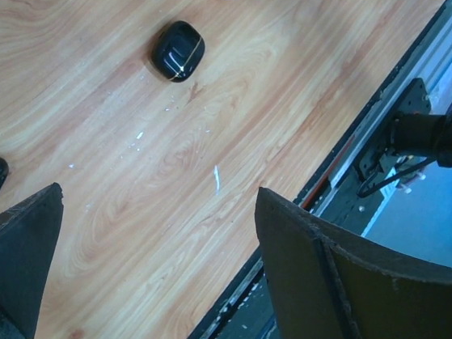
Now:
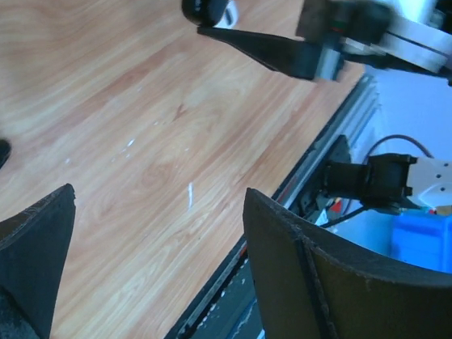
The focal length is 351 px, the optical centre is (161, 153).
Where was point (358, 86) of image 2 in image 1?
[443, 12]
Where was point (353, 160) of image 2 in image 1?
[434, 106]
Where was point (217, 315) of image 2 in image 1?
[261, 294]
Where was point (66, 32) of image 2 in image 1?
[49, 32]
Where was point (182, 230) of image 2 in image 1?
[211, 216]
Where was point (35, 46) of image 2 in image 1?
[18, 55]
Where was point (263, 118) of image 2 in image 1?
[304, 78]
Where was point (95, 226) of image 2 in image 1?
[111, 225]
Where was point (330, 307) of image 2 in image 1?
on the gripper
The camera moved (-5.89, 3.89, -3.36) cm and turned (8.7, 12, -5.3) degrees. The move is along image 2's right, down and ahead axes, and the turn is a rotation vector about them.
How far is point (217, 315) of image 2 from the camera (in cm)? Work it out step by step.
In image 1: (261, 294)
Lens distortion: small
Without the rotation = (261, 294) rotated by (-8.7, -12, 5.3) degrees = (173, 360)
Shift in y = 360 - 315 = 45 px
Pixels from centre = 360 - 153 = 207 px
Depth = (focal length · move down - pixels from centre · move ahead) / shift = (351 · 3.89 - 207 · (-3.36)) / 45 = (1365.39 - (-695.52)) / 45 = 2060.91 / 45 = 45.8 cm
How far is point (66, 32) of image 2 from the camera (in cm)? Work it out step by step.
In image 1: (49, 32)
Lens distortion: small
Without the rotation = (49, 32) rotated by (-8.7, -12, 5.3) degrees = (-22, 68)
Shift in x = -22 - 66 = -88 px
Pixels from centre = -22 - 161 = -183 px
Depth = (focal length · move right - pixels from centre · move ahead) / shift = (351 · (-5.89) - (-183) · (-3.36)) / (-88) = (-2067.39 - 614.88) / (-88) = -2682.27 / (-88) = 30.5 cm
